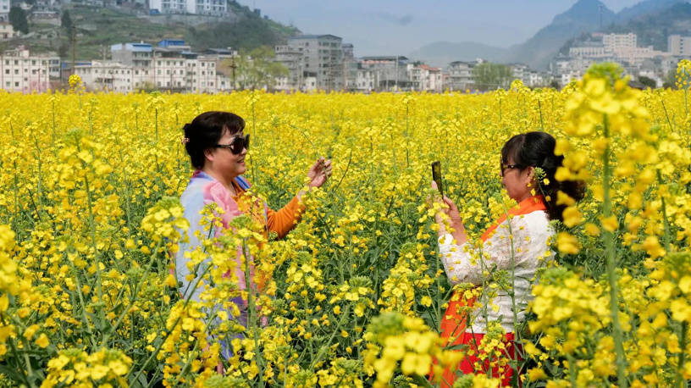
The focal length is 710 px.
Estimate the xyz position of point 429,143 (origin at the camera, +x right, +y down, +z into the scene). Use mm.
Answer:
(848, -507, 7129)

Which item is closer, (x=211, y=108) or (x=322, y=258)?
(x=322, y=258)

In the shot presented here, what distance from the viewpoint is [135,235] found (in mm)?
4984

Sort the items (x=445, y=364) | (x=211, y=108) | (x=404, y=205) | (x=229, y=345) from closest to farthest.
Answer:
(x=445, y=364)
(x=229, y=345)
(x=404, y=205)
(x=211, y=108)

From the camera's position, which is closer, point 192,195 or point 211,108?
point 192,195

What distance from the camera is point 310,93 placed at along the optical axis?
21625mm

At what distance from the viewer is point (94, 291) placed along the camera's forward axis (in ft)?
11.0

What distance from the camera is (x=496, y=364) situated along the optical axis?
3.03m

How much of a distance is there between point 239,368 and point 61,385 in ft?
2.79

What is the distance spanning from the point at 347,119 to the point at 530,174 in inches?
466

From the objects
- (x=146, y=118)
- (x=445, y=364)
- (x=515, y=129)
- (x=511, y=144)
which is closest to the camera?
(x=445, y=364)

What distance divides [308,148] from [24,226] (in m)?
3.62

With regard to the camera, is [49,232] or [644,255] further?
[644,255]

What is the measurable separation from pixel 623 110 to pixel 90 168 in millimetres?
1616

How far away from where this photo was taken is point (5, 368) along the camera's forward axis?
2064 mm

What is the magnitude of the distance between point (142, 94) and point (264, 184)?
1524 cm

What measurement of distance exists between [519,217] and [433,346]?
1.95 meters

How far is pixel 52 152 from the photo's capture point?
814cm

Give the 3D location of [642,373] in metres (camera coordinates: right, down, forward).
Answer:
(0.89, 0.54, 2.13)

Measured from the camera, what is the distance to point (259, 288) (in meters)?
2.88

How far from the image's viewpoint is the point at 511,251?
3033mm

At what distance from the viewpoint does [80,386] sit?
67.4 inches

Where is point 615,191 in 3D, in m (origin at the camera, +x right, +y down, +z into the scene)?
(1.53, -0.02, 4.02)
